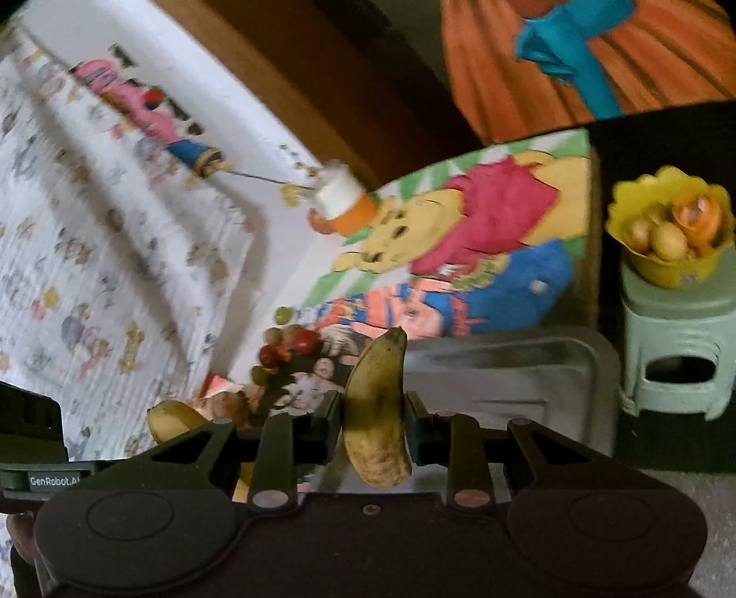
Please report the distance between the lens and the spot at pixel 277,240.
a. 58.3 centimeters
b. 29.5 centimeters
a.
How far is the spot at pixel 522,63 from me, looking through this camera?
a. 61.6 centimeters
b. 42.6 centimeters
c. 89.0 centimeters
b.
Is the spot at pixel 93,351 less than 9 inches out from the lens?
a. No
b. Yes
a.
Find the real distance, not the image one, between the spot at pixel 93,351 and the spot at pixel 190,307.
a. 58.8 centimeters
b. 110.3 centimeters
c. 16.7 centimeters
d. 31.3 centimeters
c.
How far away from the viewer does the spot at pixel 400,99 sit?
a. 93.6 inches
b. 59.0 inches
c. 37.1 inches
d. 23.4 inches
d.
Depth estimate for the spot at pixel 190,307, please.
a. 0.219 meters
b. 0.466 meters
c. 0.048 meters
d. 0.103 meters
b.
